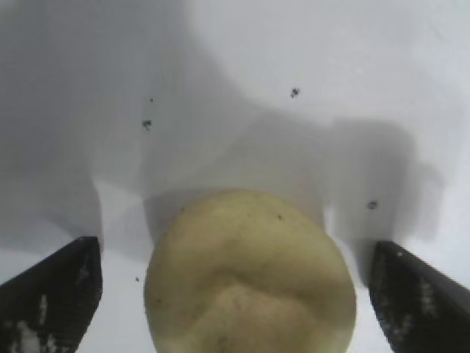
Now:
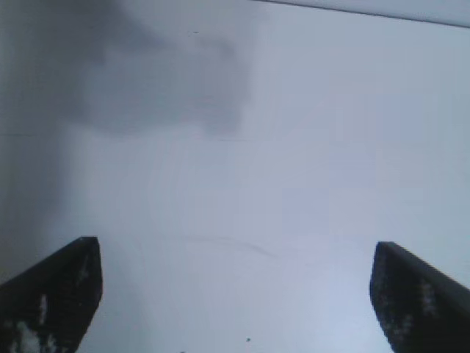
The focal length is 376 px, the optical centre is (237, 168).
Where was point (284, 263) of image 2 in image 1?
out of view
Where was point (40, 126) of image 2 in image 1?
out of view
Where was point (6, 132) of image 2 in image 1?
out of view
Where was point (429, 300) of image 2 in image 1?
on the gripper
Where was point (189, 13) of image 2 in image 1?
out of view
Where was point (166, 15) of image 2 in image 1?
out of view
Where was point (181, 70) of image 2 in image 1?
out of view
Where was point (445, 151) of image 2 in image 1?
out of view
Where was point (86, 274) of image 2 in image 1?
on the gripper
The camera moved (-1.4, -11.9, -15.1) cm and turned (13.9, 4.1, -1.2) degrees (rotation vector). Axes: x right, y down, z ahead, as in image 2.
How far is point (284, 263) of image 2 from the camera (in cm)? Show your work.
Same point in image 1: out of view, so can't triangulate
Estimated depth: about 28.1 cm
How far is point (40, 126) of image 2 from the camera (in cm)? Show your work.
Same point in image 1: out of view, so can't triangulate
Estimated depth: about 28.0 cm
